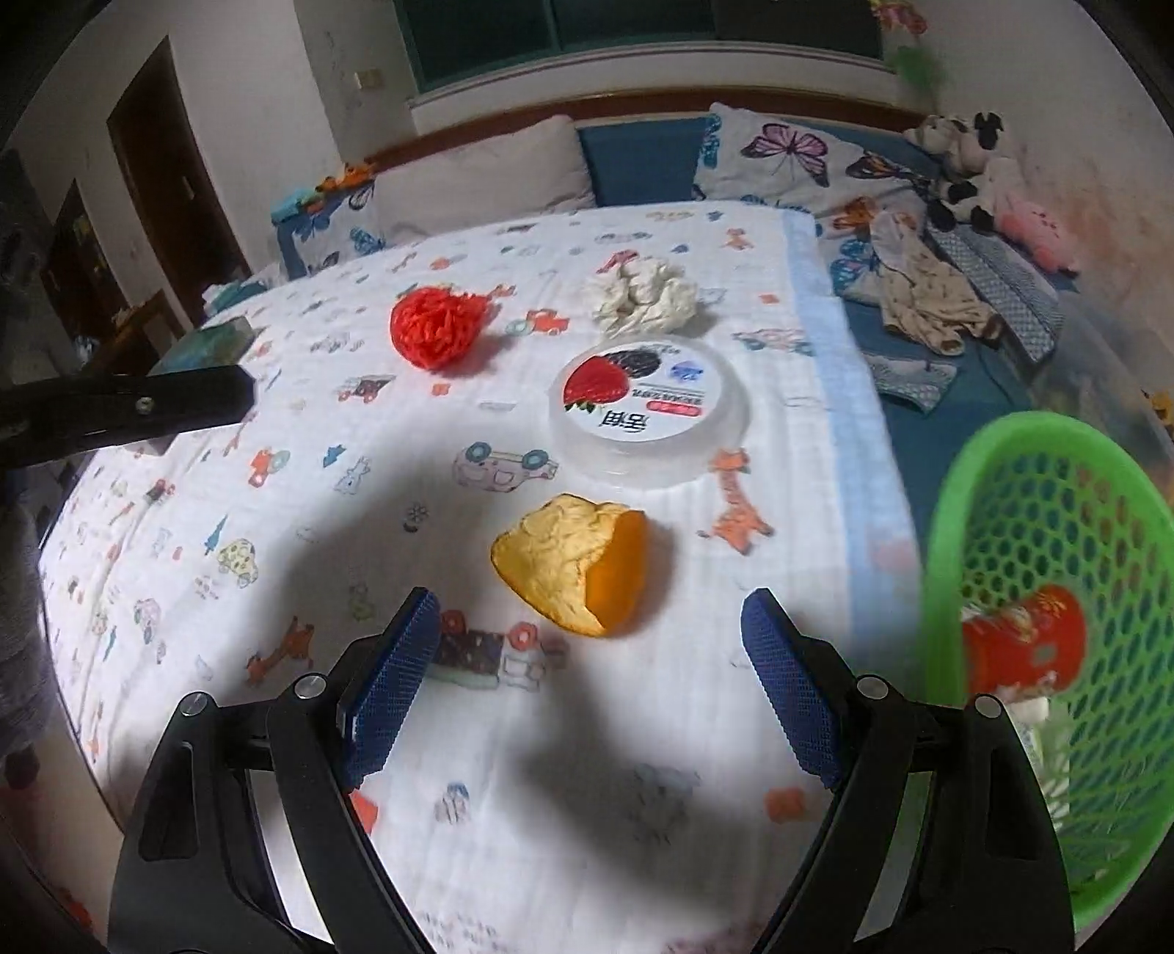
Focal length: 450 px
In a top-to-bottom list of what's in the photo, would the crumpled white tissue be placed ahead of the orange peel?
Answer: yes
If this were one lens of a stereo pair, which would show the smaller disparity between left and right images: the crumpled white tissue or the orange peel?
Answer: the crumpled white tissue
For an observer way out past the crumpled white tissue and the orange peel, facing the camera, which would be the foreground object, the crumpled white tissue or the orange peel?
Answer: the crumpled white tissue
